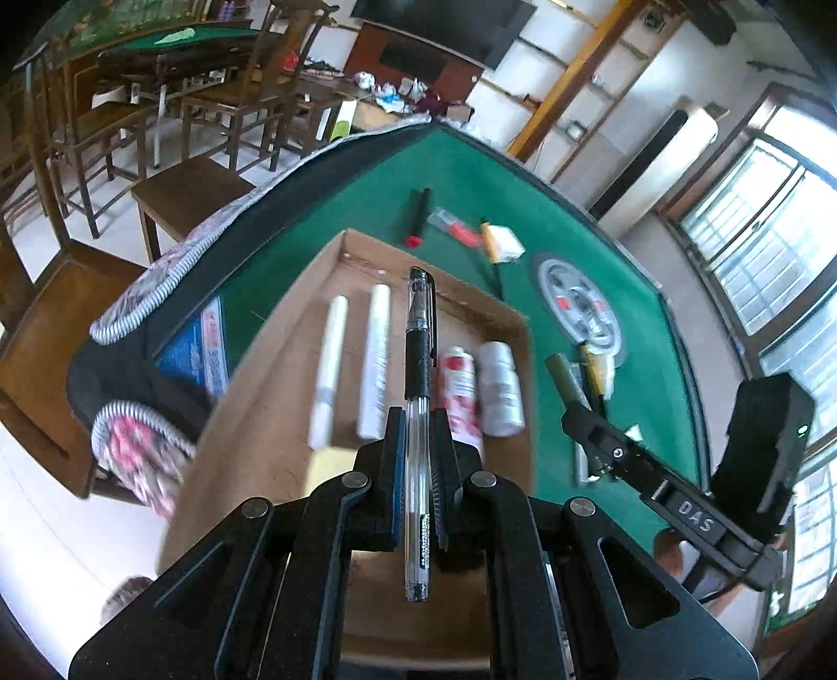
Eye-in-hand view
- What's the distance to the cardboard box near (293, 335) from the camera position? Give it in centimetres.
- Somewhere near 23.3 cm.
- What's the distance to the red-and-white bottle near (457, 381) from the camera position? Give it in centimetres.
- Somewhere near 25.3 cm.
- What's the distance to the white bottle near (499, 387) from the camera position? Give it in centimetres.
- Somewhere near 25.3 cm.
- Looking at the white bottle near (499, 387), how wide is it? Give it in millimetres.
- About 36 mm across.
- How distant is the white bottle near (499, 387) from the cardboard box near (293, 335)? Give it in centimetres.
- Close to 16.6 cm.
